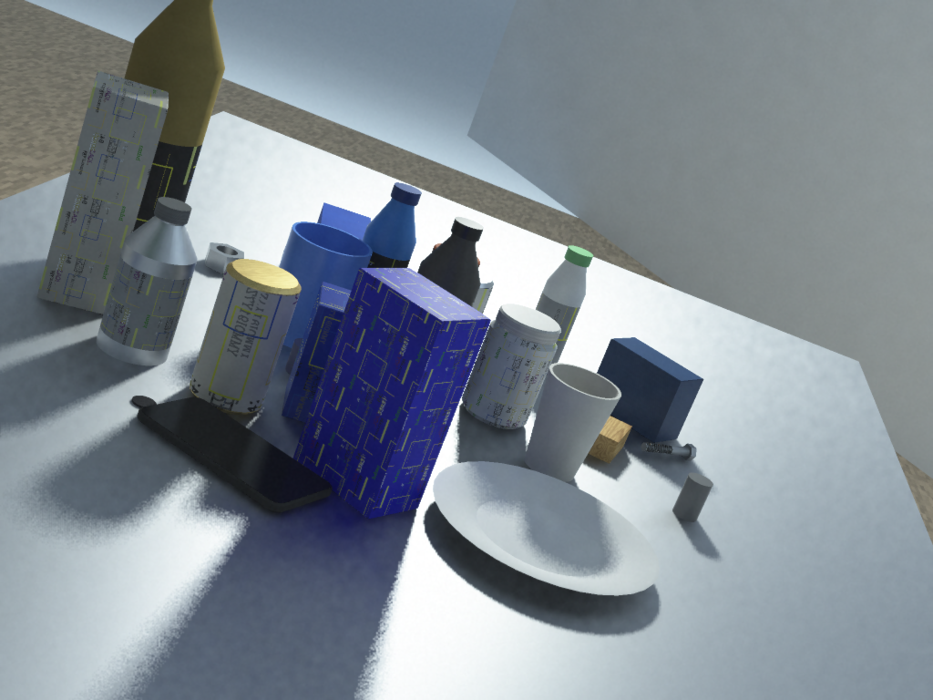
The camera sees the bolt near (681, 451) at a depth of one hundred forty-eight centimetres.
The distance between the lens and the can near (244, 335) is one hundred seventeen centimetres.
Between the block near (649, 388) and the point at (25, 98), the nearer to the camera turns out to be the block near (649, 388).
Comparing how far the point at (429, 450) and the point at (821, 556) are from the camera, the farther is the point at (821, 556).
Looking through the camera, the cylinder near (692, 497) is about one hundred thirty-three centimetres away.
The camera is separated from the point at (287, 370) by one hundred thirty-three centimetres.
